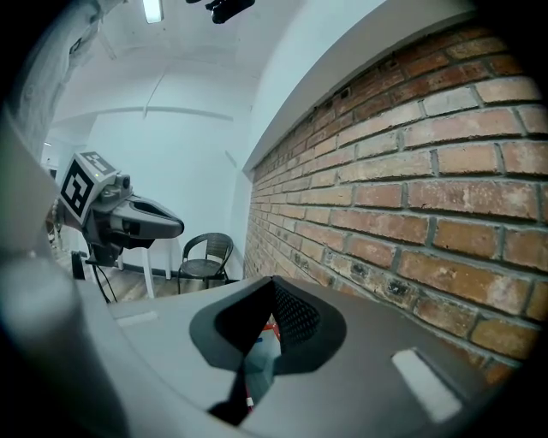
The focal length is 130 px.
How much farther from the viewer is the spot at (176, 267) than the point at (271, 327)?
860 mm

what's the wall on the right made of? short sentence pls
It looks like brick with grey mortar joints.

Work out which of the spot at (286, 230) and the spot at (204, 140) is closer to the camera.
The spot at (286, 230)

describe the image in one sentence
A fisheye wrist-camera view of a room with pale walls and a brick wall on the right, with dark gripper fingers in the foreground, a second gripper carrying a black-and-white marker on the left, and a dark chair at the back.

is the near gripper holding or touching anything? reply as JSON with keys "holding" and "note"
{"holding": "unclear", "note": "something grey-blue with bits of red shows between the fingers, but can't tell if it's gripped"}

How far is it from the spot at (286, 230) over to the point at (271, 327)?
454 mm

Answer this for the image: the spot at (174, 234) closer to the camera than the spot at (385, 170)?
Yes

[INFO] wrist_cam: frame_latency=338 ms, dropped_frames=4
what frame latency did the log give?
338 ms

